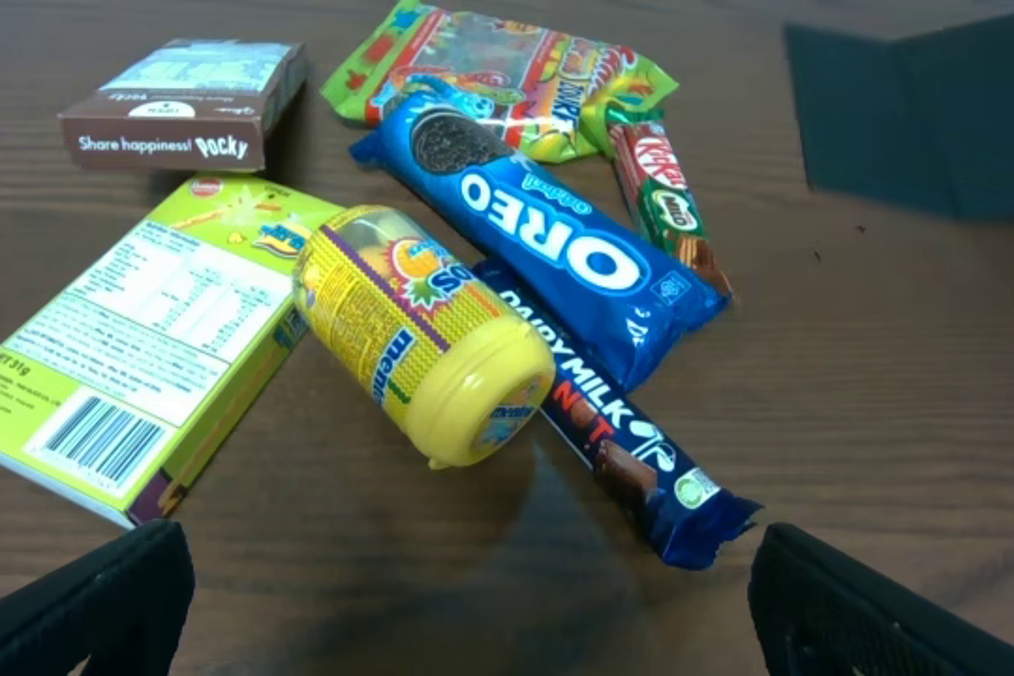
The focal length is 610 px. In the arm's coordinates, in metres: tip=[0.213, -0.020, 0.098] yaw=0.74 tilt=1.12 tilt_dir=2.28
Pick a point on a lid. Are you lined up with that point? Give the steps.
Lid: at (492, 374)
Going straight down, the gripper lands at: (439, 675)
Gap right in the image ≈ 0.012 m
Gap up in the image ≈ 0.073 m
Image right, in the arm's axes = (cos(yaw), sin(yaw)) = (cos(0.74), sin(0.74)) = (0.738, 0.674)
Image up, in the arm's axes = (-sin(yaw), cos(yaw)) = (-0.674, 0.738)
Move = gap right × image right + gap up × image up = 0.012 × (0.738, 0.674) + 0.073 × (-0.674, 0.738) = (-0.040, 0.062) m
New position = tip + move = (0.213, -0.020) + (-0.040, 0.062) = (0.173, 0.042) m
Length of the move = √((-0.040)² + 0.062²) = 0.074 m
Lined up (within 0.02 m)? 0.074 ≥ 0.02, so no
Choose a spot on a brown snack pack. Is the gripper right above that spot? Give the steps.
Brown snack pack: at (184, 113)
Going straight down, the gripper lands at: (439, 675)
Gap right in the image ≈ -0.110 m
Gap up in the image ≈ 0.188 m
Image right, in the arm's axes = (cos(yaw), sin(yaw)) = (cos(0.74), sin(0.74)) = (0.738, 0.674)
Image up, in the arm's axes = (-sin(yaw), cos(yaw)) = (-0.674, 0.738)
Move = gap right × image right + gap up × image up = -0.110 × (0.738, 0.674) + 0.188 × (-0.674, 0.738) = (-0.208, 0.065) m
New position = tip + move = (0.213, -0.020) + (-0.208, 0.065) = (0.005, 0.045) m
Length of the move = √((-0.208)² + 0.065²) = 0.218 m
Lined up (within 0.02 m)? 0.218 ≥ 0.02, so no
